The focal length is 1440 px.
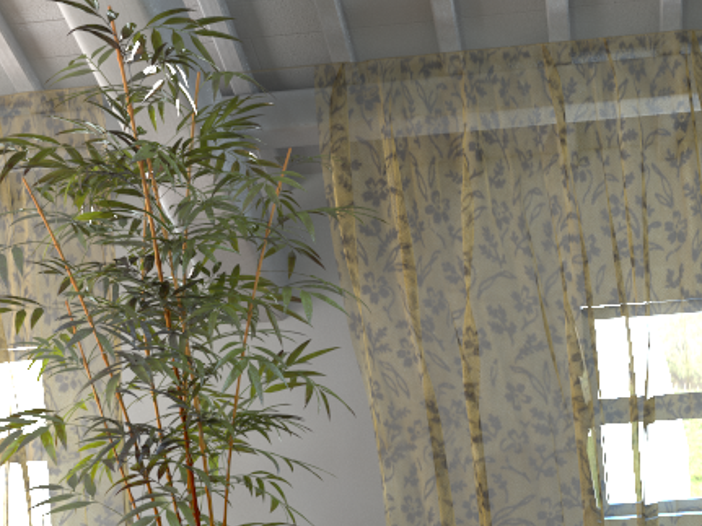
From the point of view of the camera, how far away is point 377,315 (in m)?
12.2

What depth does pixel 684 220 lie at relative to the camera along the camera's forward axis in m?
10.7

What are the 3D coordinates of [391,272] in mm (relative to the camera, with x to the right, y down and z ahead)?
(347, 85, 12222)

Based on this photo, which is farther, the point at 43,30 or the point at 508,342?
the point at 508,342

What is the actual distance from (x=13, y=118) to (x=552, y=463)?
5.84 metres

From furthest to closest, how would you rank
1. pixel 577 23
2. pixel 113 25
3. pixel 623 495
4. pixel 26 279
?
pixel 26 279
pixel 623 495
pixel 577 23
pixel 113 25

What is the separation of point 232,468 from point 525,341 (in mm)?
5439

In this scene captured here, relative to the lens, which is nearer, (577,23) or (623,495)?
(577,23)

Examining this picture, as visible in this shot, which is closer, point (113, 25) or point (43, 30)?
point (113, 25)

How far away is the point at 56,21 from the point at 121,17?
986 millimetres

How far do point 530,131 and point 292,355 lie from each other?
305 inches

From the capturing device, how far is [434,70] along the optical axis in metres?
12.1

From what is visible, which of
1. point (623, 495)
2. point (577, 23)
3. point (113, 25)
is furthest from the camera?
point (623, 495)

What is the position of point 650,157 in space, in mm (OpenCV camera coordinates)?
(2394, -846, 11464)

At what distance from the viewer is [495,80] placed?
463 inches

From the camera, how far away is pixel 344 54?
5.70 meters

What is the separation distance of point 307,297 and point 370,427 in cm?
228

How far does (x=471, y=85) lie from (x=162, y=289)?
7.80 m

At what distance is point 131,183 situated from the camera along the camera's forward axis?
437 cm

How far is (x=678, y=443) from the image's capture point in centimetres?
1055

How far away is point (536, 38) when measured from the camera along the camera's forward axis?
5687 millimetres

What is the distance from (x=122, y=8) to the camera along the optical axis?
15.5ft

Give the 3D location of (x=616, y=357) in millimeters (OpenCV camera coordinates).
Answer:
(2113, 751, 11367)
